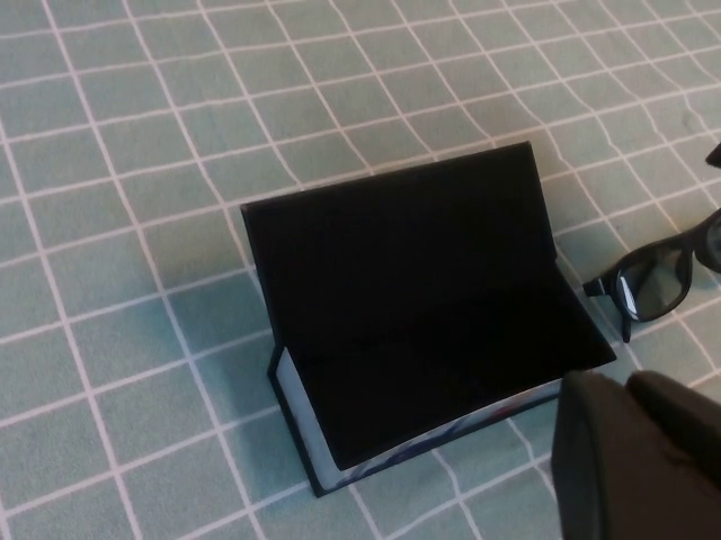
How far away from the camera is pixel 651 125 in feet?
1.63

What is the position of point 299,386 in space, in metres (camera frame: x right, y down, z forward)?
(-0.026, 0.049, 0.313)

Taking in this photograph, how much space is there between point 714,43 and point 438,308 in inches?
15.99

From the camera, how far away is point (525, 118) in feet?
1.55

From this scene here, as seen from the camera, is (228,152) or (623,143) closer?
(228,152)

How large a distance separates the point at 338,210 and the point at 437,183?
0.177ft

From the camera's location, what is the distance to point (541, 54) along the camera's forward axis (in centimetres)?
51.3

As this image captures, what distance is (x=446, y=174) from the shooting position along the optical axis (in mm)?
342

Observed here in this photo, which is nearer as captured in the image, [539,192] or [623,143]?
[539,192]

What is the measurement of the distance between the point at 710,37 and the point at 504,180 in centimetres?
34.7

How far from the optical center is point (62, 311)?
0.34 metres

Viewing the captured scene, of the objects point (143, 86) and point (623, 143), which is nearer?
point (143, 86)

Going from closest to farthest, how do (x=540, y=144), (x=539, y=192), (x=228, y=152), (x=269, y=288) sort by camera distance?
(x=269, y=288) → (x=539, y=192) → (x=228, y=152) → (x=540, y=144)

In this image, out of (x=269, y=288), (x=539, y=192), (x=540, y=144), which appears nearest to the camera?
(x=269, y=288)

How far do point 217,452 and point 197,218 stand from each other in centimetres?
13.5

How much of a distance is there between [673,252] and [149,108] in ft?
1.08

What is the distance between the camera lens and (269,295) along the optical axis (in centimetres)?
31.4

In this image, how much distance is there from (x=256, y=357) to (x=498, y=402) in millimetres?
123

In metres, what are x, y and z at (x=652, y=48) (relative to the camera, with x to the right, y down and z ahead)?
(0.236, -0.184, 0.545)

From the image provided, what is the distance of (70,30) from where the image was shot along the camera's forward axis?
439 millimetres

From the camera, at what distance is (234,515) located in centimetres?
31.0

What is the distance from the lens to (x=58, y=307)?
1.126 feet

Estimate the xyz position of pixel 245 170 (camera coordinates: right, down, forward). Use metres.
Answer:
(-0.067, -0.066, 0.410)
